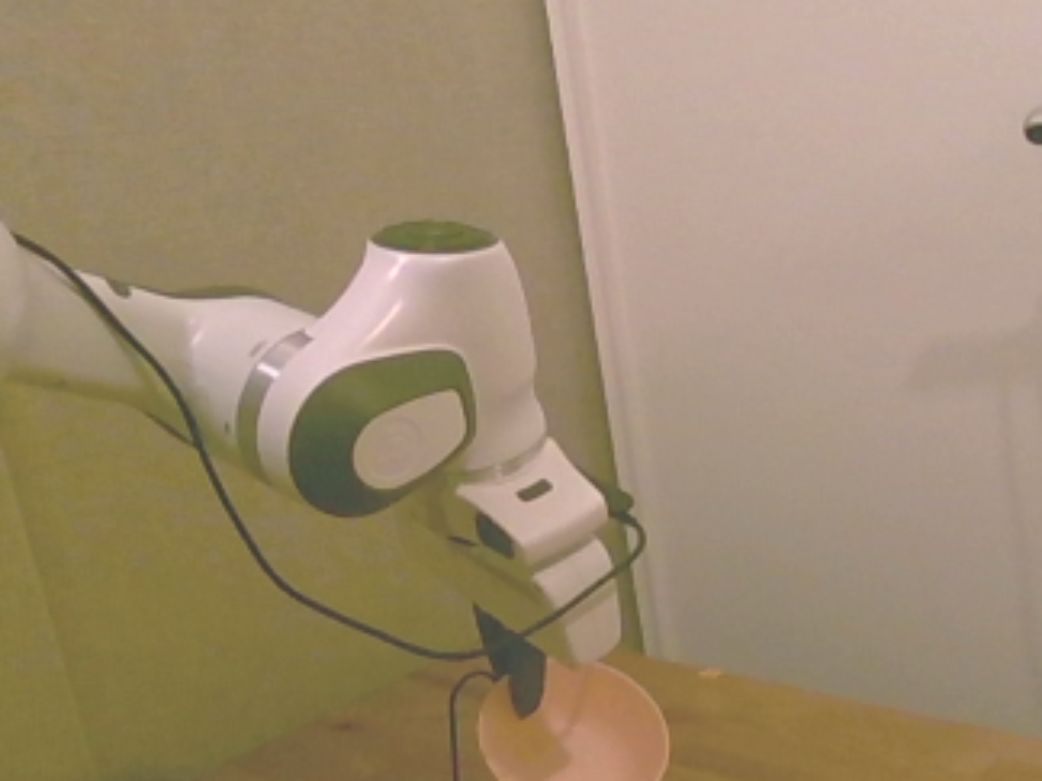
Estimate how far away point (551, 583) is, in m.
0.72
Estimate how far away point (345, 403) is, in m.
0.62
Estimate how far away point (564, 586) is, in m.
0.72
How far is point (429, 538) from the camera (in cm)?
83.2
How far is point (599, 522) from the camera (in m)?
0.73
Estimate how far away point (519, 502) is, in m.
0.72
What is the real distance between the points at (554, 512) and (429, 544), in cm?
15.4
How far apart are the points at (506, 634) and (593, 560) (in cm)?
12.2
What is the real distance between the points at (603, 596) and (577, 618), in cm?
2.1
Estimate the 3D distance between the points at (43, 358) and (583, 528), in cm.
29.0
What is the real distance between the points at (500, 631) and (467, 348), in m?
0.23
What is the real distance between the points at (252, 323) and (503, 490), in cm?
16.4
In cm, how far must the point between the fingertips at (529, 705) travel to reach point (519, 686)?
3.4
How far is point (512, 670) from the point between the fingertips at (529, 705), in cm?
4.4
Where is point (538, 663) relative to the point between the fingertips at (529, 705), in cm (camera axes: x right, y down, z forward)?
1.0, -3.3, -2.9
